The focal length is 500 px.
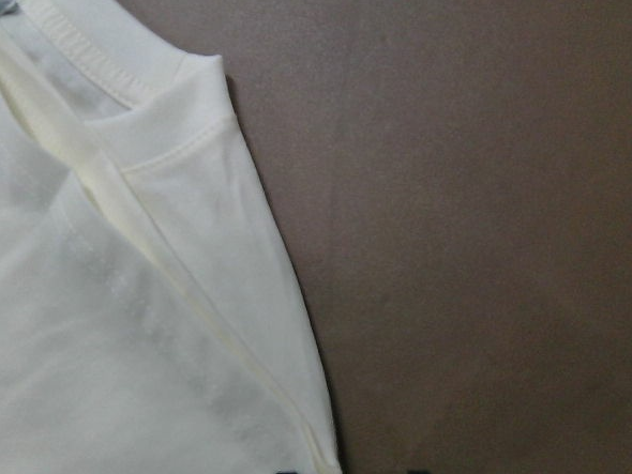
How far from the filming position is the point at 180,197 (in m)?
0.166

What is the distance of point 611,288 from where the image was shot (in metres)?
0.147

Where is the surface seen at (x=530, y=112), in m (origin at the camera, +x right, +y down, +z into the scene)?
(0.068, -0.039, 0.157)

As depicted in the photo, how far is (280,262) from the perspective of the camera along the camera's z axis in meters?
0.159

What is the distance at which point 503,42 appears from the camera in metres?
0.162

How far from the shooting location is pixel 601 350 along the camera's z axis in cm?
14.4

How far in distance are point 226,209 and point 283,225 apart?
0.020m

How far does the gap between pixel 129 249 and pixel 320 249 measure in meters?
0.064

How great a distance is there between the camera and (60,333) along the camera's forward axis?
16.7cm

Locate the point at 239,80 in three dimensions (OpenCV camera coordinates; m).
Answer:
(-0.027, -0.055, 0.172)

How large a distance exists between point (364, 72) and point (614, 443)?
5.32 inches

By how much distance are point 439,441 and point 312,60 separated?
129mm

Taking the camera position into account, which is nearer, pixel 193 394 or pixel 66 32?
pixel 193 394

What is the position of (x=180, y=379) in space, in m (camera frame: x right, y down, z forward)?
(-0.043, 0.045, 0.157)

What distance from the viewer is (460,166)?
0.158 m

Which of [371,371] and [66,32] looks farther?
[66,32]

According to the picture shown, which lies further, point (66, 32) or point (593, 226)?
point (66, 32)

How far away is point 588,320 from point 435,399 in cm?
5.0

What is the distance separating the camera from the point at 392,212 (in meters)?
0.159

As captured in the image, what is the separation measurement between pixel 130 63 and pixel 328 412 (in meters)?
0.139

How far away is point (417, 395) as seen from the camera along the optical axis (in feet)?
0.491
